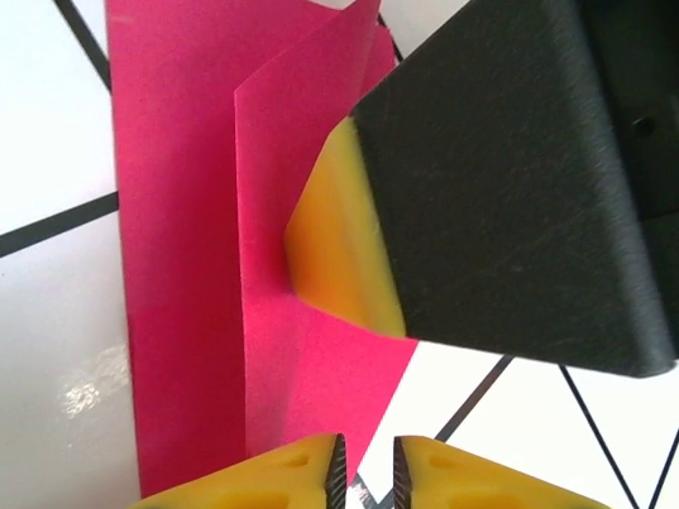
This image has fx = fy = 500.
How far does pixel <344, 106> lie from the point of view of this shot? [cm] Leave out the unit. -> 14.8
What distance separates pixel <459, 401> from pixel <165, 96>? [cm] Leave out the unit. -> 12.1
how much farther is pixel <459, 401> compared to pixel <273, 235>
[cm] Leave out the unit. -> 2.7
Do you think the sheet at <189, 222> or pixel <517, 366> is closer to the camera? -> sheet at <189, 222>
Distance from camera: which is greater, pixel <315, 173> or pixel <165, 96>? -> pixel <165, 96>
Say how far the sheet at <189, 222> is from pixel <517, 366>. [cm] Leave out the unit. -> 12.3
